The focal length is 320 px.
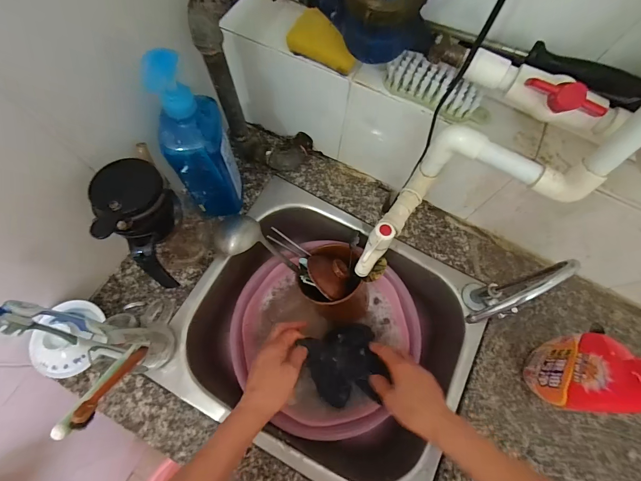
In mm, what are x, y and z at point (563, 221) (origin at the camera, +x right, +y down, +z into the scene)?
(341, -27, 447)

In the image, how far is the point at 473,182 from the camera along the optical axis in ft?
1.597

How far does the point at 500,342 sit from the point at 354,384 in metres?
0.235

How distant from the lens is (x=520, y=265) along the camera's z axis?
1.741 ft

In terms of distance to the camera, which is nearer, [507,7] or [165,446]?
[507,7]

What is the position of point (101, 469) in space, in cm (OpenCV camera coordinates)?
(-64.3, 67.4, 95.6)

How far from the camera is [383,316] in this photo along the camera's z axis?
0.581 m

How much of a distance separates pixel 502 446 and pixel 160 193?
0.546 meters

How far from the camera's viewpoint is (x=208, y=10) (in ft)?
1.126

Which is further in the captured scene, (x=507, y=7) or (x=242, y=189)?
(x=242, y=189)

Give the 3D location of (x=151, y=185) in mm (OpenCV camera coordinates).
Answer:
(-186, -60, 354)

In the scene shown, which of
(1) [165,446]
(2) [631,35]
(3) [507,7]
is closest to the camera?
(2) [631,35]

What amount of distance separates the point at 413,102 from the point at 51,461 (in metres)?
1.172

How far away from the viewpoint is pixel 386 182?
584 millimetres

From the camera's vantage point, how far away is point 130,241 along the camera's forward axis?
0.366 m

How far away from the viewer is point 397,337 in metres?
0.548

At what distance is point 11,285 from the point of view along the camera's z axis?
1.271 feet

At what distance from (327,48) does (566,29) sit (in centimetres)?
26.8

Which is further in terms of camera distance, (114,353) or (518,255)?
(518,255)

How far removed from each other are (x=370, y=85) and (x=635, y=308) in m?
0.549

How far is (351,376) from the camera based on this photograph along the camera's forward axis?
526 millimetres

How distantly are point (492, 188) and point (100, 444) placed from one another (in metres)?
1.215

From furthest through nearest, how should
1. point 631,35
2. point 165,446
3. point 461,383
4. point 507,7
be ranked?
point 461,383
point 165,446
point 507,7
point 631,35
